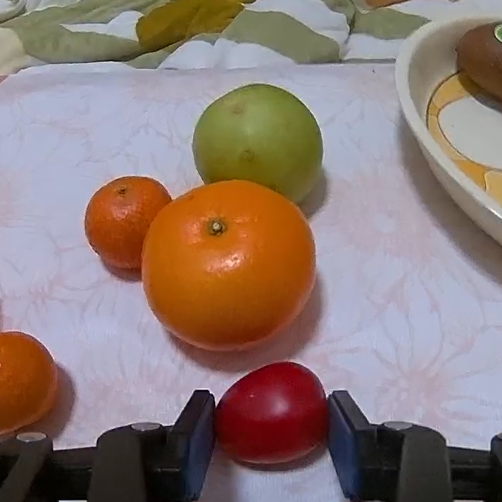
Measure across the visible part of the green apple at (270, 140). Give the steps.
Actual size ≈ 5.0 cm
Endpoints: (196, 124), (322, 152)
Size in the image = sqrt((322 - 196)^2 + (152 - 124)^2) = 129 px
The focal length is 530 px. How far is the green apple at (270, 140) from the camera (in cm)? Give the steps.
Depth = focal length * actual size / size in the image = 530 * 5.0 / 129 = 20.5 cm
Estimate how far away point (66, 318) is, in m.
0.193
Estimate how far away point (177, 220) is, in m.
0.166
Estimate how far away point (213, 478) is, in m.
0.160
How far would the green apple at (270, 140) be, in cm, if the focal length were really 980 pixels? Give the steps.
Depth = focal length * actual size / size in the image = 980 * 5.0 / 129 = 38.0 cm
